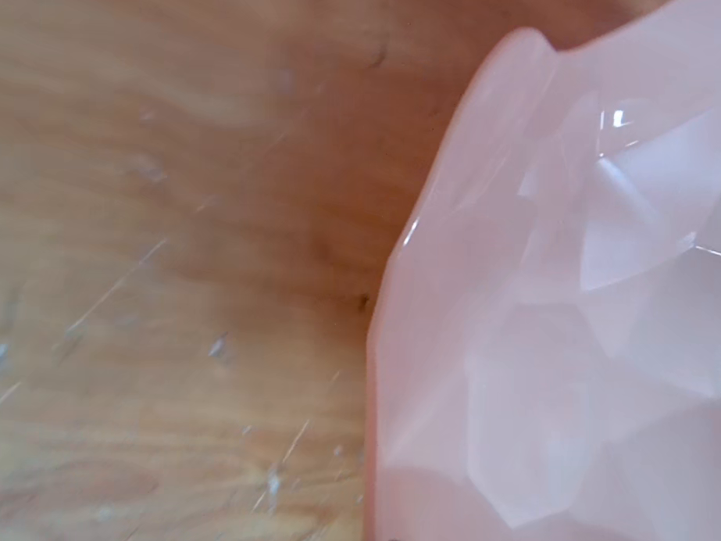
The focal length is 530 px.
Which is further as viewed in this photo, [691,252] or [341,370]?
[691,252]

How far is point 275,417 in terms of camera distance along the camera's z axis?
0.159 metres

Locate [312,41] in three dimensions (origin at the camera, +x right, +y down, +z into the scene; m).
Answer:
(-0.014, -0.065, 0.161)

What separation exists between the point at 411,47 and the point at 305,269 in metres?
0.079

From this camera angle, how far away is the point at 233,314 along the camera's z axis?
152 mm

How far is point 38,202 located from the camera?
12.9cm

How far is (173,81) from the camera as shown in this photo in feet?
0.467

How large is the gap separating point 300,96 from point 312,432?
9.7cm

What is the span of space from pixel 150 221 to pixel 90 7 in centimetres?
5.1

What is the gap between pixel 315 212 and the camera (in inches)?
6.41

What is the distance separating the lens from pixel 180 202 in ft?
0.474

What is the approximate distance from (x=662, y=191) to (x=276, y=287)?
0.158m

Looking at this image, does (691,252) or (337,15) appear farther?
(691,252)

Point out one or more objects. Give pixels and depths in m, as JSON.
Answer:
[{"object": "fruit bowl", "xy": [652, 348], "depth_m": 0.218}]

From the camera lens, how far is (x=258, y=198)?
0.154m

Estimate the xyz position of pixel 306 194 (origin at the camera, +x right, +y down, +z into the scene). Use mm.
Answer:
(-16, -22, 161)

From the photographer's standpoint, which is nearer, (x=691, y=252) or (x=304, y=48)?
(x=304, y=48)

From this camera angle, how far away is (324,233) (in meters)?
0.164
